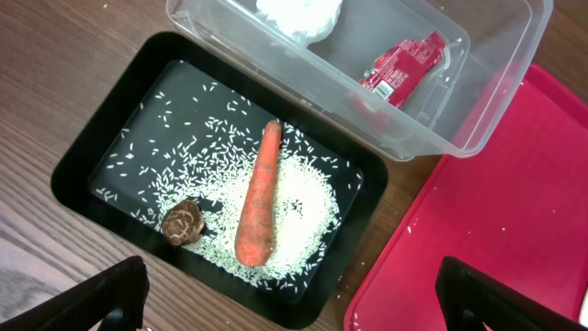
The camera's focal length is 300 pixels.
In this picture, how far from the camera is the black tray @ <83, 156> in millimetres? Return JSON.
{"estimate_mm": 269}
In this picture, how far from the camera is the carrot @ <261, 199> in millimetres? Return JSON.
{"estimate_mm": 288}
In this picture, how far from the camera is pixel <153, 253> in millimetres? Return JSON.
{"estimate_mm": 260}
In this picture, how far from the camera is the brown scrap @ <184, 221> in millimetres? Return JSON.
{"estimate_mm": 277}
